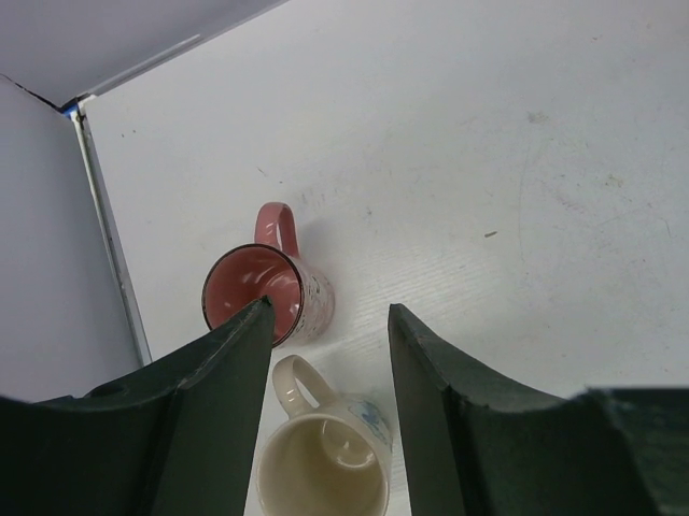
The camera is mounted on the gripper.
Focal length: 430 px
**Report the point-to-point distance between the point at (509,361) and the point at (271,73). (in centimetres) Round it. Number only.**
41

**Report the point-to-point distance between the point at (438,479) and the point at (118,25). (in centimetres) Round it. Number only.**
57

**Report the point-to-point distance between the point at (71,52) and the point at (385,92). (in centimetres) Round it. Number only.**
37

